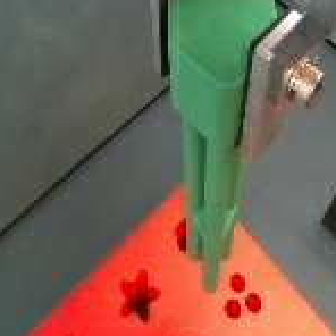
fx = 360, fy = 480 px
Operator: Kindly provide the distance between the surface at <223, 126> and the surface at <280, 200>. Answer in centimetres. Return JSON.
Robot: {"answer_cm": 33.1}
Operator: Of the surface at <223, 126> and the surface at <107, 246>, which sits deeper in the scene? Return JSON.
Robot: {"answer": "surface at <107, 246>"}
Operator: Guess how far the surface at <273, 316> is from the lens. Answer in centimetres. Return JSON.
Robot: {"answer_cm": 32.3}
Operator: Quick one: depth of the surface at <280, 200> (centimetres)? Return JSON.
Robot: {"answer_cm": 43.8}
Operator: Do you think the surface at <193, 230> or the surface at <173, 7> is closer to the camera? Return JSON.
Robot: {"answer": "surface at <173, 7>"}
